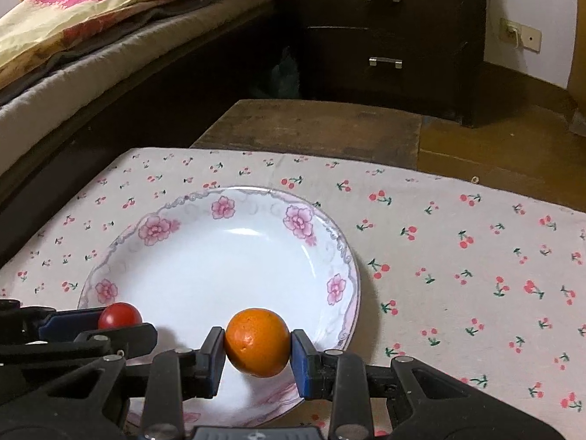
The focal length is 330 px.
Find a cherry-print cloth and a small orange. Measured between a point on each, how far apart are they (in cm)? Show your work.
Cherry-print cloth: pixel (482, 283), depth: about 18.7 cm
Small orange: pixel (256, 342), depth: about 13.0 cm
Offset in the image plane: about 15.8 cm
Depth offset = 18.7 - 13.0 = 5.7 cm
Straight-line distance = sqrt(offset in the image plane^2 + depth offset^2) = sqrt(15.8^2 + 5.7^2) = 16.8 cm
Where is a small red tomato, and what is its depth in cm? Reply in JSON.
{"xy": [120, 314], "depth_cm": 17.5}
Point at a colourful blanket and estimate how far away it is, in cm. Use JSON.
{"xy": [67, 11], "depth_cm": 37.7}
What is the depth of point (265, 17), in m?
0.666
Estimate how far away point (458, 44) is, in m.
0.571
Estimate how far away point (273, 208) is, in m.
0.239
